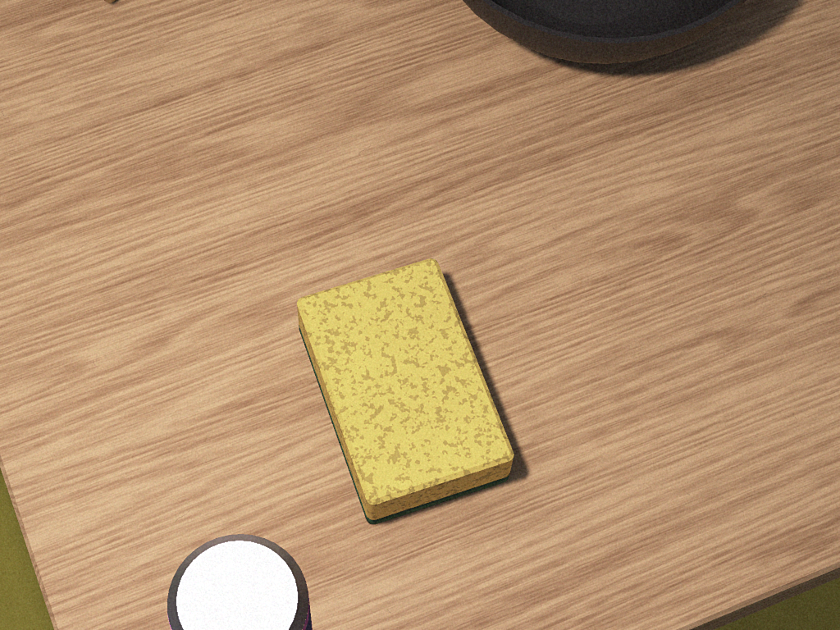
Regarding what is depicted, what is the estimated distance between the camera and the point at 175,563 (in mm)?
783

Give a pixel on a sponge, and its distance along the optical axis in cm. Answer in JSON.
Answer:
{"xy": [404, 390], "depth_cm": 78.8}

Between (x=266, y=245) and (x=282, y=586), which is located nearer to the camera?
(x=282, y=586)

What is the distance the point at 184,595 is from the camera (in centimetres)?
64.0

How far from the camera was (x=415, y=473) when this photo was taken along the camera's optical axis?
2.531 feet

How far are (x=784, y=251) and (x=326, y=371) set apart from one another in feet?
0.798

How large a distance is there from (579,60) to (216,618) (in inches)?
14.11

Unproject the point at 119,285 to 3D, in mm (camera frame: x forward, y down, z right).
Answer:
(842, -14, -147)

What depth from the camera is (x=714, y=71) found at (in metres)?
0.904

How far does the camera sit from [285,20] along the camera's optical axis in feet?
2.986

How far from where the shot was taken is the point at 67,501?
2.605 feet

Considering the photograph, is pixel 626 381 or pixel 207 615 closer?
pixel 207 615

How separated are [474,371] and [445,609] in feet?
0.359

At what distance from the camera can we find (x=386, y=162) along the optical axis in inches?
34.46

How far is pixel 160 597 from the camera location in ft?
2.547

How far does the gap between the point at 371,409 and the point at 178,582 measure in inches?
6.57

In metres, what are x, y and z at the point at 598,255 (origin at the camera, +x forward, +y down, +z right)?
(0.856, -0.030, 0.089)

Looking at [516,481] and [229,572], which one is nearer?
[229,572]
